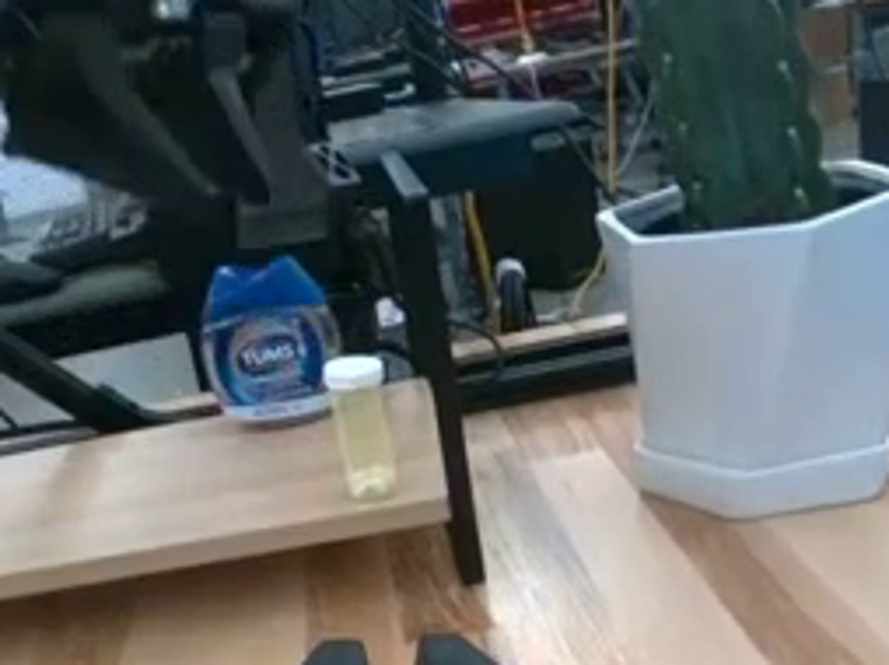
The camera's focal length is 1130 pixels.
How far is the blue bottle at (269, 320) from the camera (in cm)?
69.8
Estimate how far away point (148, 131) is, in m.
0.416
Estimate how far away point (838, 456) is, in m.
0.530
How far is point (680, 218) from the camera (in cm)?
54.7
